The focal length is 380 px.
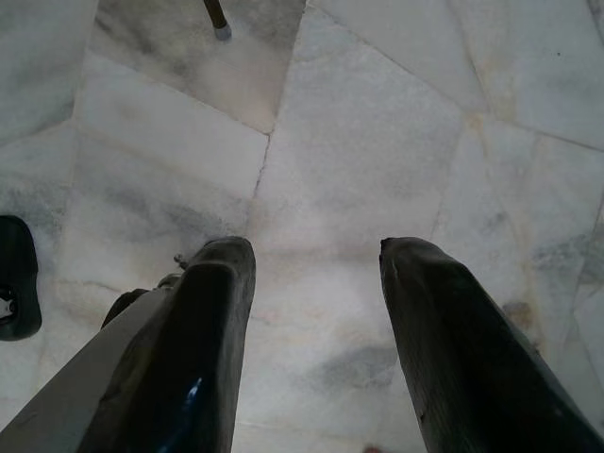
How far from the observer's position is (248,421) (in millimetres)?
676

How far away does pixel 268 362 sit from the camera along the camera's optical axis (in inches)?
26.43

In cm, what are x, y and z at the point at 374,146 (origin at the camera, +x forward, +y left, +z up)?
(66.4, -12.6, 12.9)

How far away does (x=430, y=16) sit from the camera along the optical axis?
0.661 metres

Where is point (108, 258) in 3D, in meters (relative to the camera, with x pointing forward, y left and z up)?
(0.626, 0.318, -0.060)

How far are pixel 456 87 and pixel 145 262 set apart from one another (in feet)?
2.018

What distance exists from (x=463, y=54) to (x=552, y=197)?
0.314 metres

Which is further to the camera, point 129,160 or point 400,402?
point 400,402

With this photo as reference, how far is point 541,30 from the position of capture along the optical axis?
0.687 meters

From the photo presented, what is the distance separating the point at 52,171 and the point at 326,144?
0.444 m

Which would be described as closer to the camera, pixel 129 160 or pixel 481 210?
pixel 129 160

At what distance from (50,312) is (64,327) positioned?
0.032 meters

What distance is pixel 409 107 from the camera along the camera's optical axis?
0.667 metres

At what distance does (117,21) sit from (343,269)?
21.46 inches

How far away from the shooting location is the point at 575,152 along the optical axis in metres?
0.712

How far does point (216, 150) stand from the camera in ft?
2.074

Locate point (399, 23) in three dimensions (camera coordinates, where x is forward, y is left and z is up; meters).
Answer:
(0.655, -0.168, 0.340)

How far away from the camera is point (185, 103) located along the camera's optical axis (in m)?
0.622

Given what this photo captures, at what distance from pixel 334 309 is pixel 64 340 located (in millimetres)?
454

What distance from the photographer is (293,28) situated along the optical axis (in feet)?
2.077
